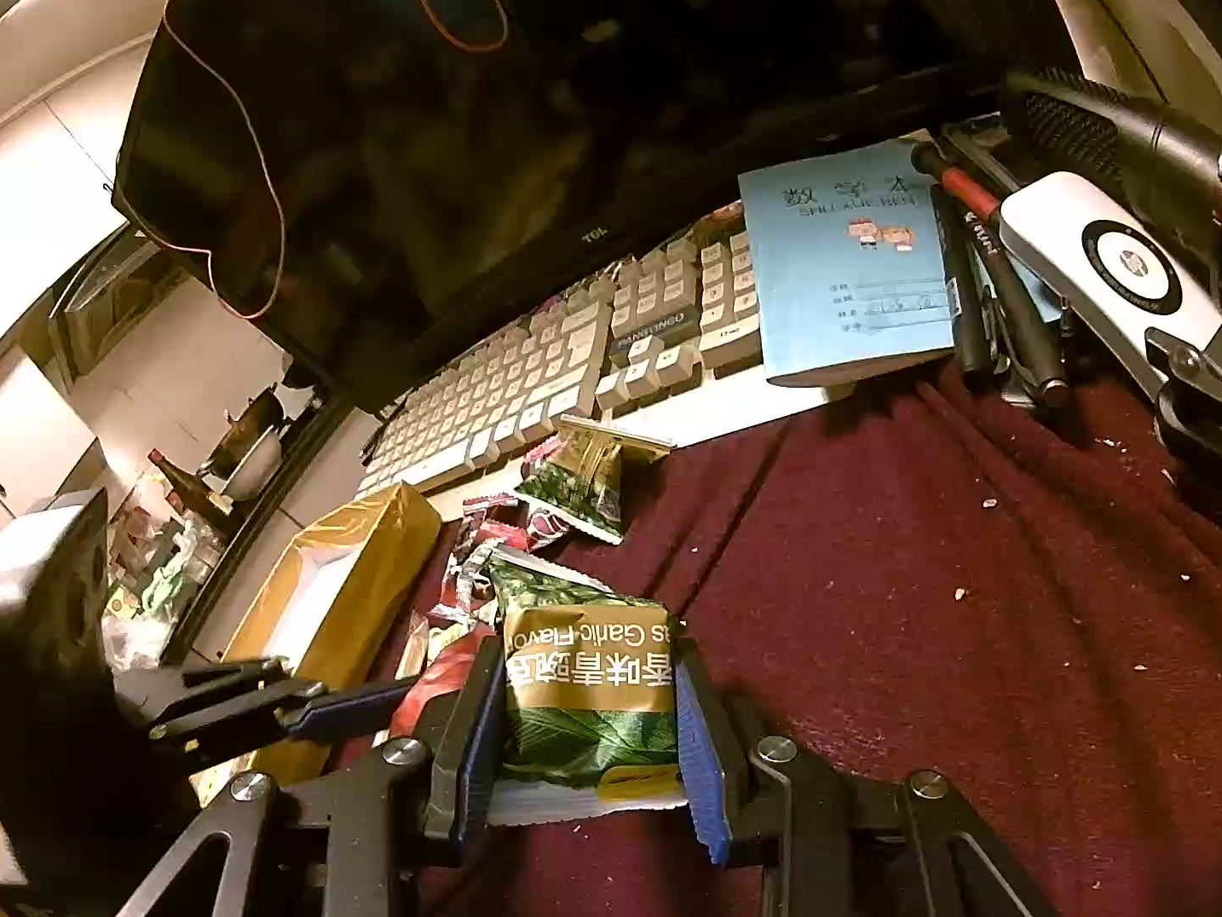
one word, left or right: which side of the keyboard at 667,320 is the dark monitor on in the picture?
left
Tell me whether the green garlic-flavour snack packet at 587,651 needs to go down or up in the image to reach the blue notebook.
up
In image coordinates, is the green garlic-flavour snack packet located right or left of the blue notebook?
left
